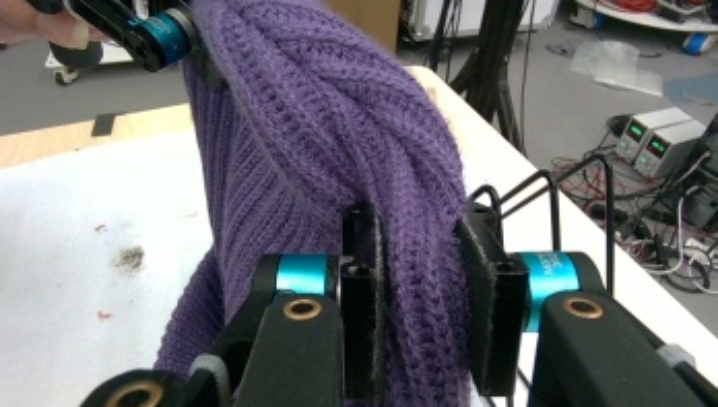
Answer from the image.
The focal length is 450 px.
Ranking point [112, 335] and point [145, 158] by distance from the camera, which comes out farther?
point [145, 158]
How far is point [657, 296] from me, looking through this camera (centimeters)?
37.8
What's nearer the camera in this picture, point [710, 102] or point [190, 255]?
point [190, 255]
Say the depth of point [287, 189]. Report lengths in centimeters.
13.3
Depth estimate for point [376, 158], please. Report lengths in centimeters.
10.9
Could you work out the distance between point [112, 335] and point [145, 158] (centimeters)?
21.3
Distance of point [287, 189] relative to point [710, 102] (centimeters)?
238.9
